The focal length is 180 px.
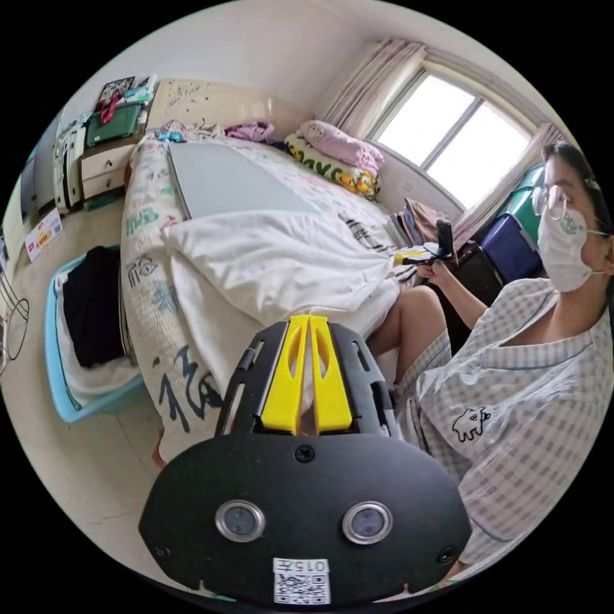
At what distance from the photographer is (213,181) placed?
2.119ft

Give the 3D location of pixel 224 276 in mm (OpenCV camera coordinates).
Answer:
(-193, -80, 372)

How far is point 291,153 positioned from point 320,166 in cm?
60.7

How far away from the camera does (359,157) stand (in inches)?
58.22

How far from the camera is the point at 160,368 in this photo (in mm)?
247

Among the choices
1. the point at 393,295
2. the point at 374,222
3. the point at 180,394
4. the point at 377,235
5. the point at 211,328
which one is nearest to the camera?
the point at 180,394

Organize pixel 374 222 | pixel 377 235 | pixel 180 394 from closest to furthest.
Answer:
pixel 180 394, pixel 377 235, pixel 374 222

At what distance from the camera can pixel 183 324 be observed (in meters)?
0.295

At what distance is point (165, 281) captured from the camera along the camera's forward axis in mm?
323

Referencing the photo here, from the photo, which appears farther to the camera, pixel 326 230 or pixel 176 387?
pixel 326 230

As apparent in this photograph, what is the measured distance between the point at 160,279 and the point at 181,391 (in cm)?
25.3

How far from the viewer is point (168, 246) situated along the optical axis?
1.219 feet

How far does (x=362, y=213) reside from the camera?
134.0 centimetres

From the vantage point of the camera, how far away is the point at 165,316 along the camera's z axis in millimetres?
288

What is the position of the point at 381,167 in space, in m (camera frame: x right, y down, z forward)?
(1.041, -2.103, 1.984)

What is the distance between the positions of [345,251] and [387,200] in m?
2.253

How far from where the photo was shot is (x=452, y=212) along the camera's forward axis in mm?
1652

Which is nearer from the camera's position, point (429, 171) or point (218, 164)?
point (218, 164)

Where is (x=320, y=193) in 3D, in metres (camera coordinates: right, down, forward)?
(0.079, -0.884, 1.165)

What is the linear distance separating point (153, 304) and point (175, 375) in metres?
0.162

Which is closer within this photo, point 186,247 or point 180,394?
point 180,394

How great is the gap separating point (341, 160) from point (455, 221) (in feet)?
5.289

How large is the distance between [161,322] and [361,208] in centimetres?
173.7
